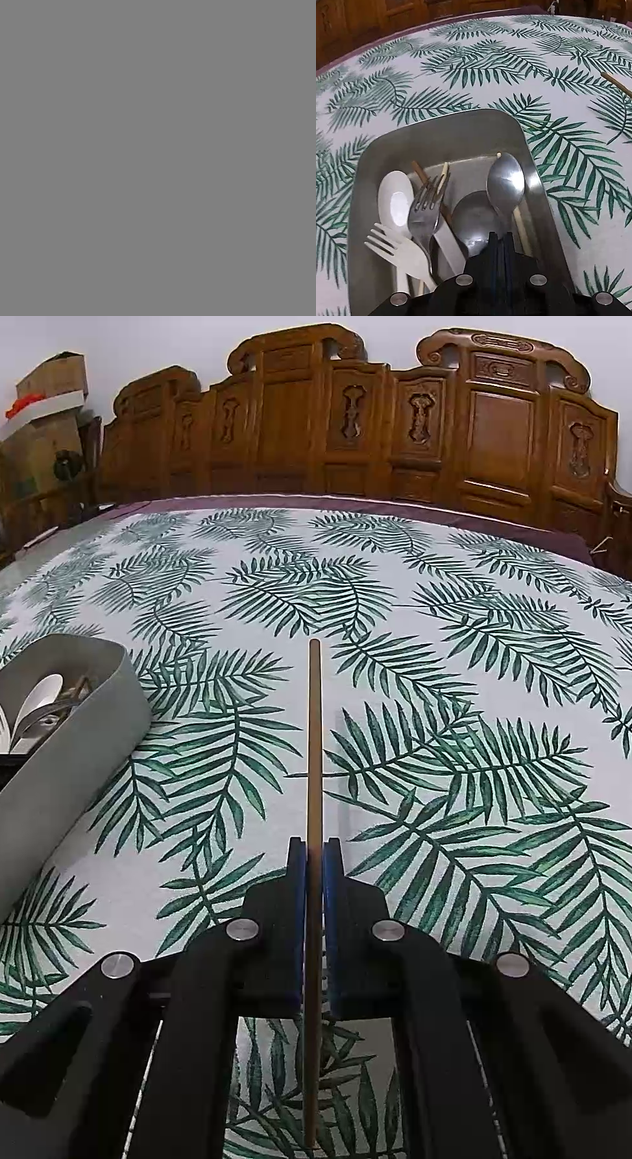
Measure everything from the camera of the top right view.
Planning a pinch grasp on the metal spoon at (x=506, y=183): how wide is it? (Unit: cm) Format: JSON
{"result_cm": 2.7}
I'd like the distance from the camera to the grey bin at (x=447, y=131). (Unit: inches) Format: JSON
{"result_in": 6.3}
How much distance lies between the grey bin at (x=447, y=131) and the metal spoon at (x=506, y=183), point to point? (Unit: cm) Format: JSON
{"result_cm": 6.3}
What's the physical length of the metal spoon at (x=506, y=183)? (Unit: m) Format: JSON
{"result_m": 0.050}
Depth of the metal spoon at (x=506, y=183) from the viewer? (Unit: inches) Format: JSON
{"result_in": 6.0}
